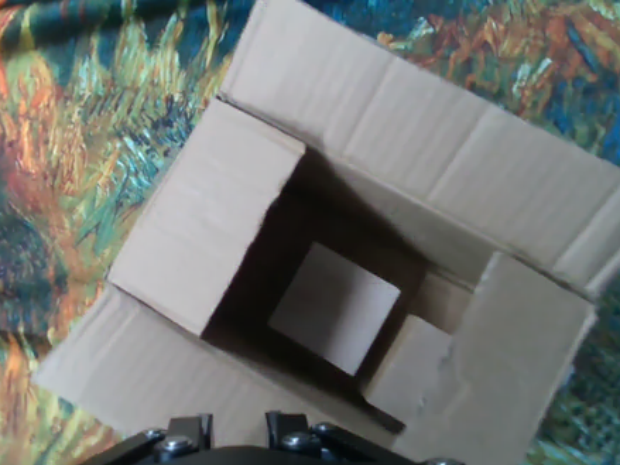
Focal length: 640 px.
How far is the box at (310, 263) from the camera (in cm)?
28.9
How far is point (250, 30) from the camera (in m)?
0.320
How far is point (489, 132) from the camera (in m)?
0.299
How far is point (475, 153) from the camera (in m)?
0.300
